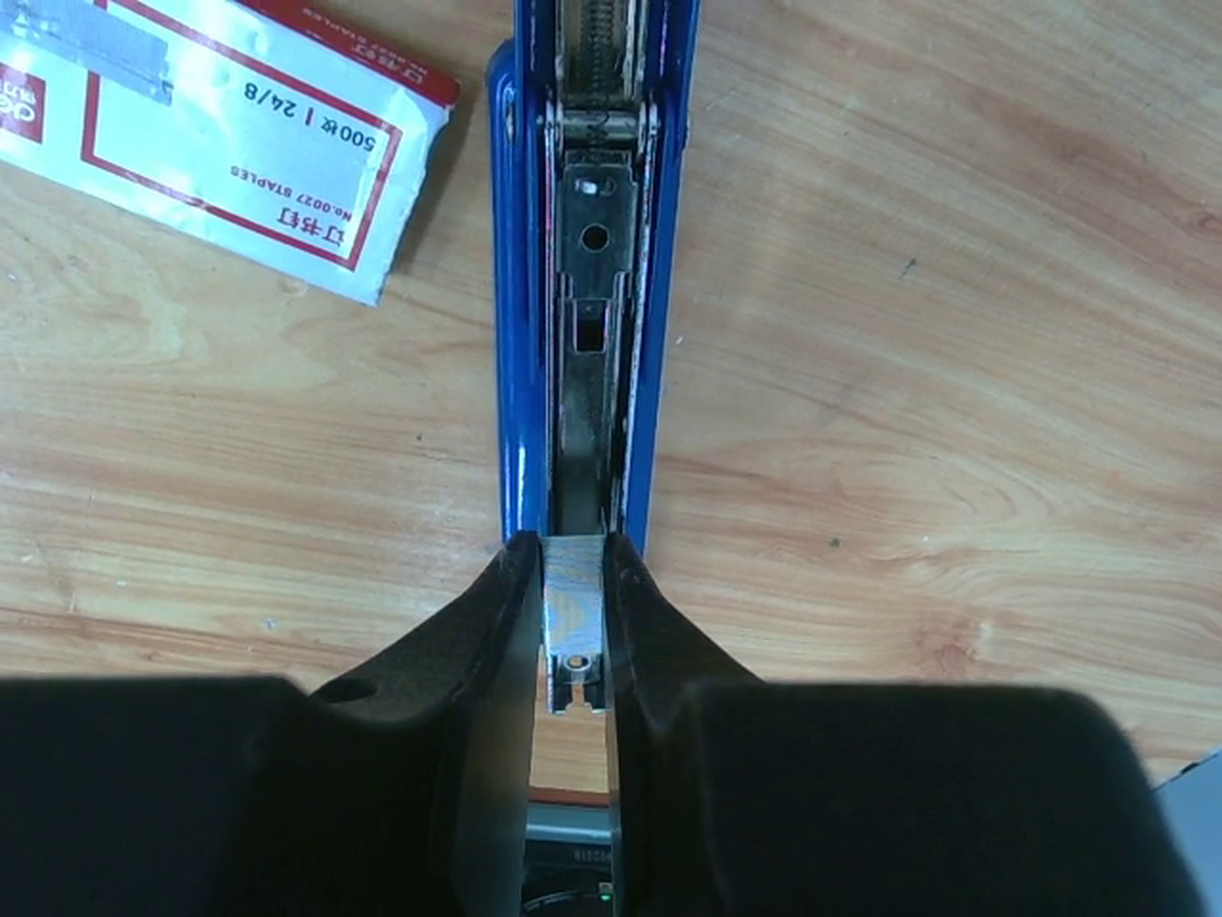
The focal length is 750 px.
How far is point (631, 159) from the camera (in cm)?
10.6
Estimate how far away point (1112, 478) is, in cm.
19.5
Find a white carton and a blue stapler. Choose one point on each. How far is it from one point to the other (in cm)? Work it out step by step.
White carton: at (252, 125), depth ≈ 11.1 cm
Blue stapler: at (592, 77), depth ≈ 10.5 cm
Gap in the image plane ≈ 5.2 cm
Depth gap = 11.1 - 10.5 = 0.6 cm
Straight-line distance = √(gap in the image plane² + depth gap²) = √(5.2² + 0.6²) = 5.2 cm
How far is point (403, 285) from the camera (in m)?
0.144
